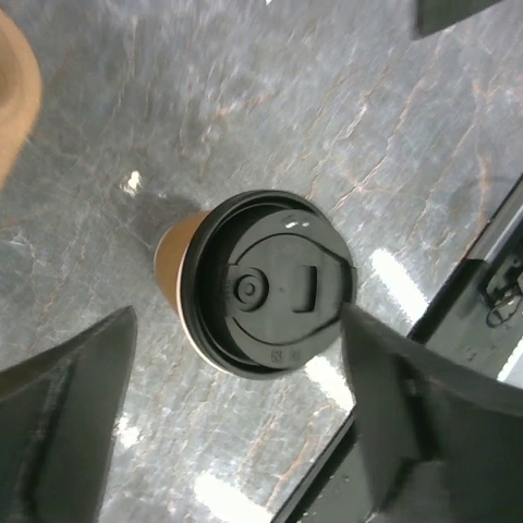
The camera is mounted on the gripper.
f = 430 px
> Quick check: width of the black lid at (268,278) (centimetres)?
8.0 cm.
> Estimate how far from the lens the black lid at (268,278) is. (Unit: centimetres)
18.2 cm.
